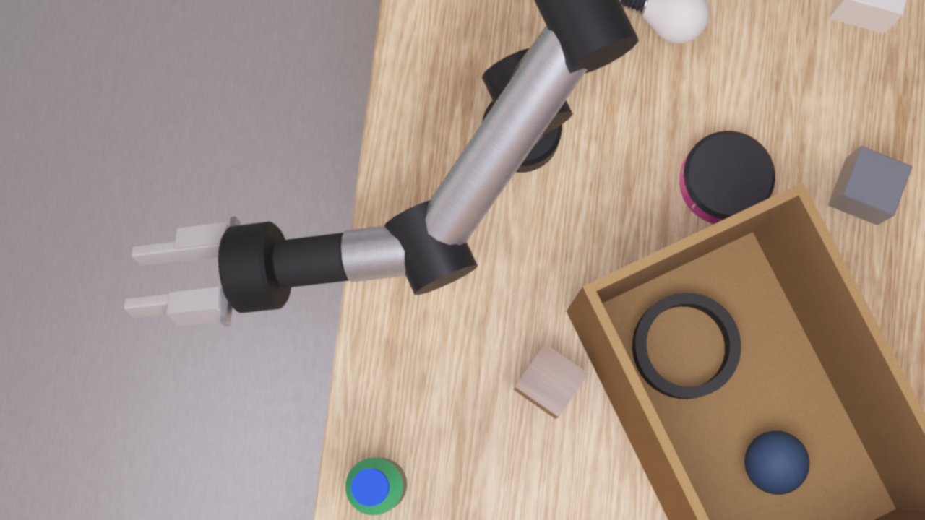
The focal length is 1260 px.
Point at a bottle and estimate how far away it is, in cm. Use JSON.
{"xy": [376, 485], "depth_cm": 102.2}
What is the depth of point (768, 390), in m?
1.170
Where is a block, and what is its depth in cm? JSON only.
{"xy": [551, 381], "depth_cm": 112.7}
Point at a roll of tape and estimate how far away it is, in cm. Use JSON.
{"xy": [724, 327], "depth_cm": 115.9}
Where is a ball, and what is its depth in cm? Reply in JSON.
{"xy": [777, 462], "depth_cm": 110.4}
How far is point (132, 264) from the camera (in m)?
1.923
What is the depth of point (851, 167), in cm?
116.2
